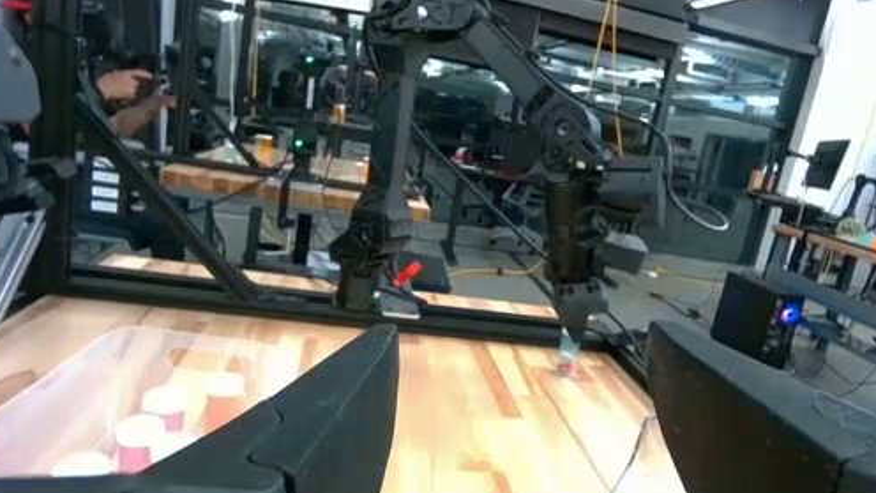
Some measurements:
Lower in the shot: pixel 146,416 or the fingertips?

pixel 146,416

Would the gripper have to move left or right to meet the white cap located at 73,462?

left

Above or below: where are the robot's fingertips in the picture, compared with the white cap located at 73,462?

above

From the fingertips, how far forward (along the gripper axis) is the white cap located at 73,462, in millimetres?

155

